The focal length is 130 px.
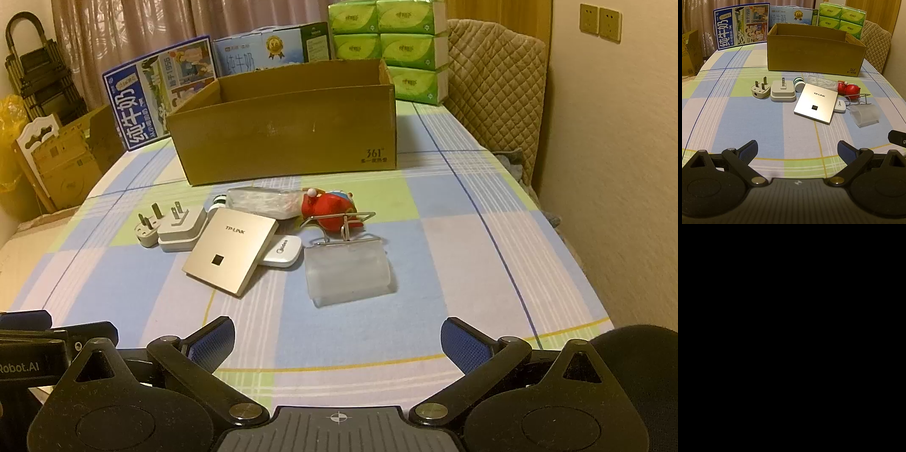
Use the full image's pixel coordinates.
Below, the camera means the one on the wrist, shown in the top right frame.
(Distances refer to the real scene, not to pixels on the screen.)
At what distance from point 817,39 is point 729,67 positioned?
1.088ft

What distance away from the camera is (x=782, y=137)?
0.867 ft

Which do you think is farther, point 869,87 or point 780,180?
point 869,87

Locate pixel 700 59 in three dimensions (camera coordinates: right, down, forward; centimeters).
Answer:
(-95.4, -52.8, 103.8)

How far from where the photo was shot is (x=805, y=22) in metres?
0.57

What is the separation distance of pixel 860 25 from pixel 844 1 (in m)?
0.30

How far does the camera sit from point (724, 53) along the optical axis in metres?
0.54

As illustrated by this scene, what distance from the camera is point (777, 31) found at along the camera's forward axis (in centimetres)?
51.4

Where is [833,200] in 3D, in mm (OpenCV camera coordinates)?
(17, 37, 46)

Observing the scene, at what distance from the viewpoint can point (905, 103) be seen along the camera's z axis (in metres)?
0.37

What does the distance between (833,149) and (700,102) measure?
36.1cm

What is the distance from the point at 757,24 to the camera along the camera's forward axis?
550 millimetres

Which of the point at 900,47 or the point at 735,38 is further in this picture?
the point at 900,47

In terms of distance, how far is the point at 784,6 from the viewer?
0.55m

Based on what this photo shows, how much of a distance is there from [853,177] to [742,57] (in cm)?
57.9

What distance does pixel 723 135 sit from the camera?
253 millimetres

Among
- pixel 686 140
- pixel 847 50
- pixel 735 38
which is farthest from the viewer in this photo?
pixel 735 38
